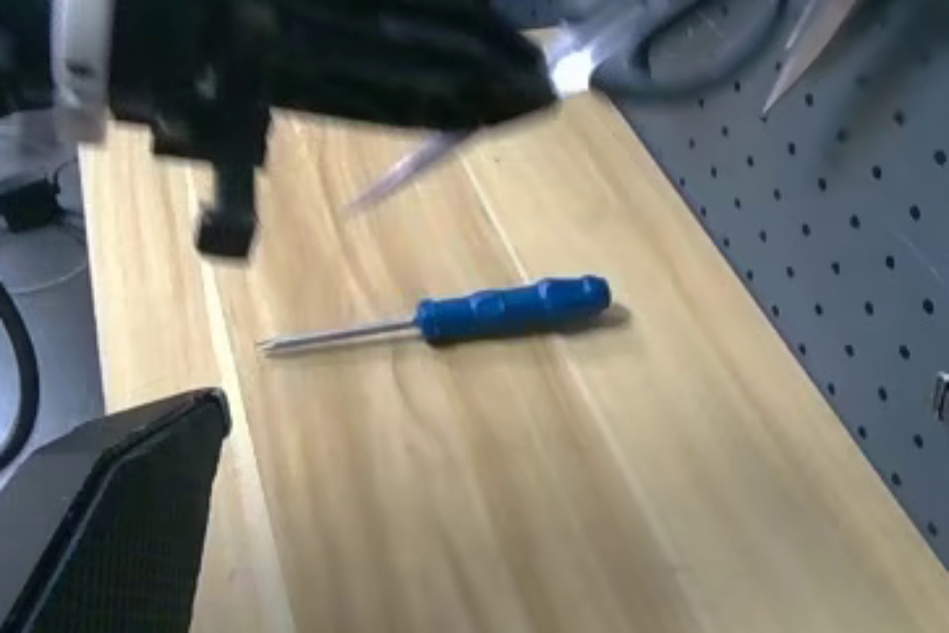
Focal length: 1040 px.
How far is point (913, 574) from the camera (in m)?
0.379
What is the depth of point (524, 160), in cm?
55.2
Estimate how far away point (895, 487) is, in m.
0.401
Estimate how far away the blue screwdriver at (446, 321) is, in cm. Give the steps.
Actual size ~ 15.2 cm
Opposite edges: (263, 350), (609, 296)
Size in pixels = sqrt((609 - 263)**2 + (350 - 296)**2) = 350 px
Distance from the camera = focal length * actual size / size in pixels = 1040 * 15.2 / 350 = 45.2 cm
